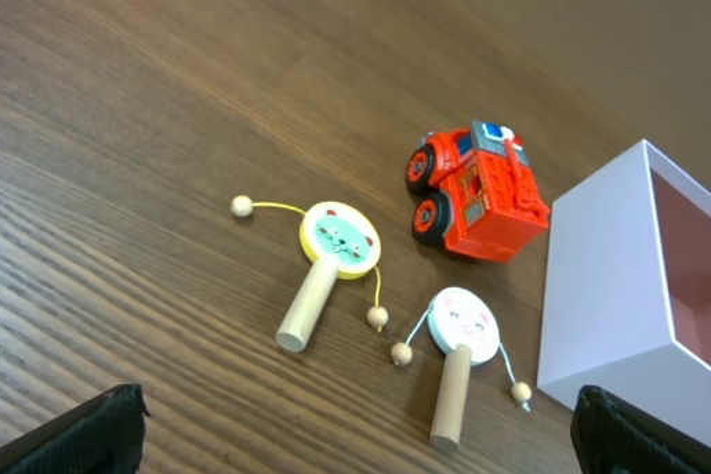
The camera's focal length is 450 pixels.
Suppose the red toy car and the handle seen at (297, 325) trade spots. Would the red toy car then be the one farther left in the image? yes
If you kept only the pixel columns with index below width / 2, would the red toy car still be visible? no
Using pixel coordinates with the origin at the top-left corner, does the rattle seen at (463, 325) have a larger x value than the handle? yes
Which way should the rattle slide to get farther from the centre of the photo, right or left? right
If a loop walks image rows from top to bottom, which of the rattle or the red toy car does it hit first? the red toy car
